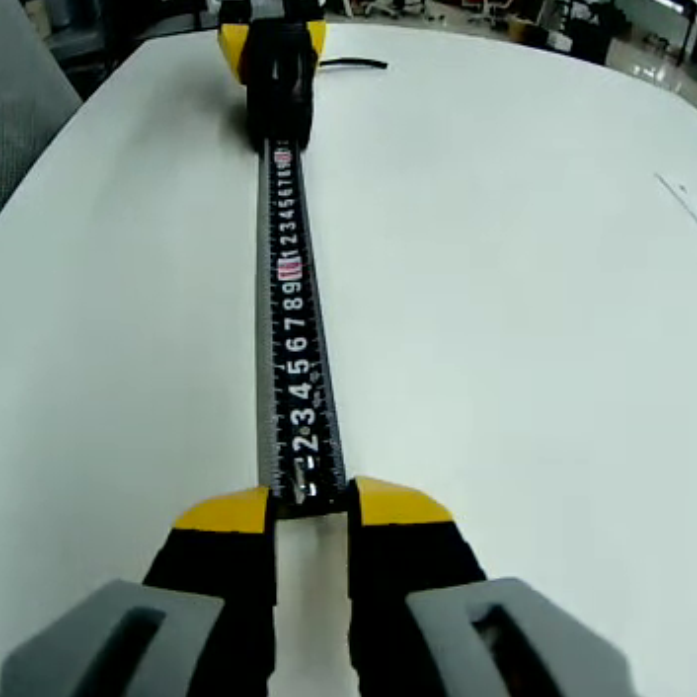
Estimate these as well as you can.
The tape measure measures 1.0 inches across.
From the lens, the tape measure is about 5.1 inches away.
